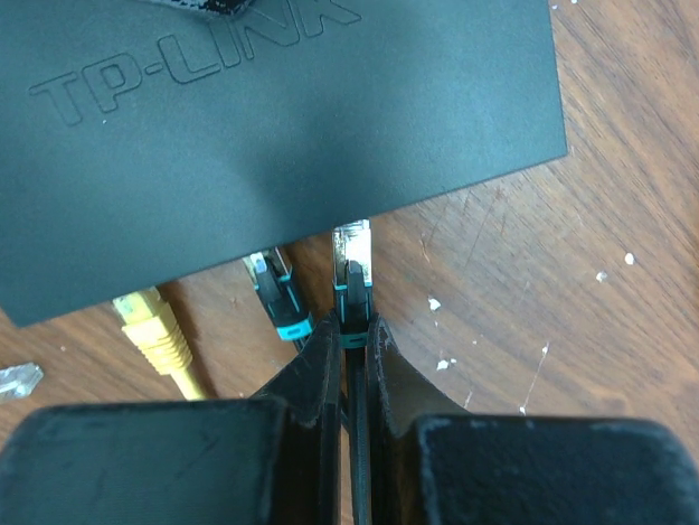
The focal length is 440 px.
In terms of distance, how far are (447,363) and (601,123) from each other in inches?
3.69

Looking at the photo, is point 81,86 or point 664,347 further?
point 664,347

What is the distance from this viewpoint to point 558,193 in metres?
0.138

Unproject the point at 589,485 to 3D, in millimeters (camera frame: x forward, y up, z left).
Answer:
(30, -16, -17)

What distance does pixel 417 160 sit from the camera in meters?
0.109

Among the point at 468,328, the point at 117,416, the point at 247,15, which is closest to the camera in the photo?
the point at 117,416

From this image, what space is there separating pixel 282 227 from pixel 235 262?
0.123 ft

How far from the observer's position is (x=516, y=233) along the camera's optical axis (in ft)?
0.469

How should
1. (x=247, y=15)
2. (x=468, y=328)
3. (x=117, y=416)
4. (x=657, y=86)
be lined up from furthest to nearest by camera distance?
1. (x=468, y=328)
2. (x=657, y=86)
3. (x=247, y=15)
4. (x=117, y=416)

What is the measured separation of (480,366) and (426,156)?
9.0 cm

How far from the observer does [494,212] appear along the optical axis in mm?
140

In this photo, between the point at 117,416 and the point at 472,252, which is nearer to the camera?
the point at 117,416

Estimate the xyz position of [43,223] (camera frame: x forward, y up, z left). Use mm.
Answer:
(115, 10, 80)

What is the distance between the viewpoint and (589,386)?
0.547 ft

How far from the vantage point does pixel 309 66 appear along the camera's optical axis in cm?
10.1

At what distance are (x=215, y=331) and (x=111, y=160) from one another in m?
0.069

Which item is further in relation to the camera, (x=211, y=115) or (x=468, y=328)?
(x=468, y=328)

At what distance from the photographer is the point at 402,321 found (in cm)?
15.5

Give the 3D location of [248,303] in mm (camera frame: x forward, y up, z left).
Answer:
(152, -14, 35)

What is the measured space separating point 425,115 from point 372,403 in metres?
0.067

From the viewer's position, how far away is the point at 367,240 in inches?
5.10

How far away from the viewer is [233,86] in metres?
0.103

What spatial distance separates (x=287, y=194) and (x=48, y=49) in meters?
0.061
